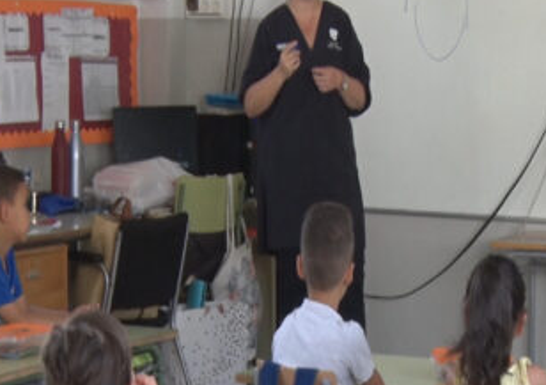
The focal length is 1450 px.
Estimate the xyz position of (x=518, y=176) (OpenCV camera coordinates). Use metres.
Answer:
(1.08, -0.07, 6.32)

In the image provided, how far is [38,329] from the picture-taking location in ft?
13.7

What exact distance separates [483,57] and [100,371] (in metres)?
4.08

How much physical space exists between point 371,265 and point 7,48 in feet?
6.20

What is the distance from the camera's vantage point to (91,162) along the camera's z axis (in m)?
6.78

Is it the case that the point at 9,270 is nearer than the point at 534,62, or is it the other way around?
the point at 9,270

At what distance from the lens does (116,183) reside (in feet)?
20.5

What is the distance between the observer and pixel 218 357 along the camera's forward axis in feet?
20.2

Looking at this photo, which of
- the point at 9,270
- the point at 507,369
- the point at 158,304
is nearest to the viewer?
the point at 507,369

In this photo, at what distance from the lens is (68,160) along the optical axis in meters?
6.45

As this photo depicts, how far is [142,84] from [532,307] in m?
2.21

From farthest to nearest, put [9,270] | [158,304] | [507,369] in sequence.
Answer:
1. [158,304]
2. [9,270]
3. [507,369]

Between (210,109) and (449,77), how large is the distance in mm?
1157

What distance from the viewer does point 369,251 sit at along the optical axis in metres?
6.74

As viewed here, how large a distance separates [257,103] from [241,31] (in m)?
1.17

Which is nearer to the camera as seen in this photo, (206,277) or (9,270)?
(9,270)

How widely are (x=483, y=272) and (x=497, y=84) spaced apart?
119 inches

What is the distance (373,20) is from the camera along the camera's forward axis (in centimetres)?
666

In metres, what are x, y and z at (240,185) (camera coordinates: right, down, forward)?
(-0.14, -0.03, 6.35)

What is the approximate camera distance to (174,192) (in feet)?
20.6

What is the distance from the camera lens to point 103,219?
230 inches

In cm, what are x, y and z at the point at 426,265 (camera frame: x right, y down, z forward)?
(70, 33, 661)
